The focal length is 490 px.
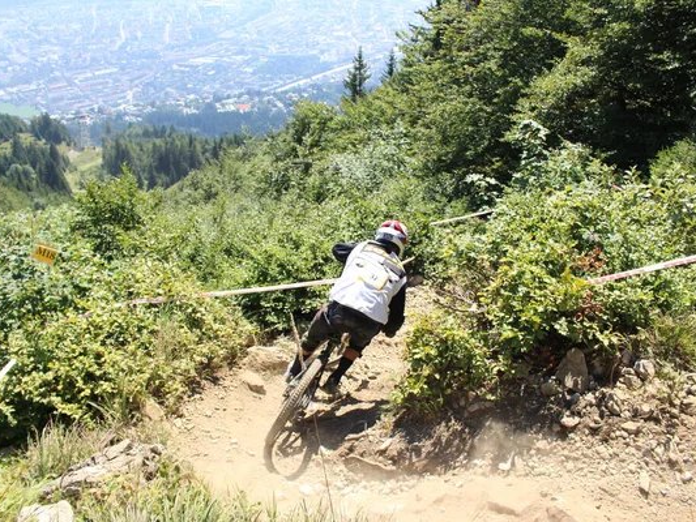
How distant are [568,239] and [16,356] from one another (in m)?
5.64

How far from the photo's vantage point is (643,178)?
813 cm

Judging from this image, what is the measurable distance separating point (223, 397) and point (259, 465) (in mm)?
1087

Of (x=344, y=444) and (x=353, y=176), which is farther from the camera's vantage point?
(x=353, y=176)

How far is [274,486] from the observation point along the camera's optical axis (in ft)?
14.6

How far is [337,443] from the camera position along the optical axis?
4968 millimetres

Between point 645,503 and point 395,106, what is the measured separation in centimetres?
2216

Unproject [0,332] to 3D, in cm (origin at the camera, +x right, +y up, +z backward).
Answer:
(-373, -77, -519)

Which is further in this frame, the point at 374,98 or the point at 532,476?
the point at 374,98

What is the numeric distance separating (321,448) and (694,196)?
477 centimetres

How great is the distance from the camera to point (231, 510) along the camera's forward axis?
3.34m

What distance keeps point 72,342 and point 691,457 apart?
5.56 m

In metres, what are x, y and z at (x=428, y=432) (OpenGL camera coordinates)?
(0.74, -1.58, -4.54)

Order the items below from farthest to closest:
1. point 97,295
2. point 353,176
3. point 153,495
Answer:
point 353,176 → point 97,295 → point 153,495

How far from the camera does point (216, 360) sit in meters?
5.79

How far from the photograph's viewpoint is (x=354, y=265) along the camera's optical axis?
492 cm

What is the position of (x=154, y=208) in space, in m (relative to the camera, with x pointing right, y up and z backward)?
(-4.03, 1.10, -10.16)

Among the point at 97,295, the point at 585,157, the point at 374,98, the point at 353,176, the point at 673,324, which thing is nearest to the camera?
the point at 673,324

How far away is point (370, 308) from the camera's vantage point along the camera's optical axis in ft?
15.4

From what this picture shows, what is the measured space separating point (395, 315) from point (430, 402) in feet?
3.09

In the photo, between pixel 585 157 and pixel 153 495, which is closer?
pixel 153 495

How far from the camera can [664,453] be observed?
368 centimetres

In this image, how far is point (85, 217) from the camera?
886 cm
